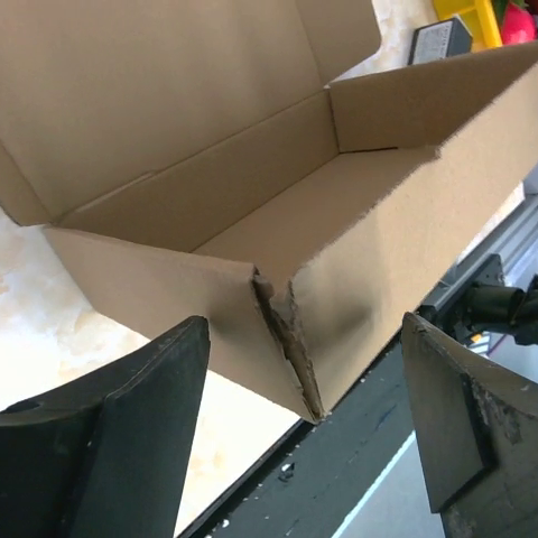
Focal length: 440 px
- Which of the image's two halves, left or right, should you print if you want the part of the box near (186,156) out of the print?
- Right
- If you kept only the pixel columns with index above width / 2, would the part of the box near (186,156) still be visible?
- No
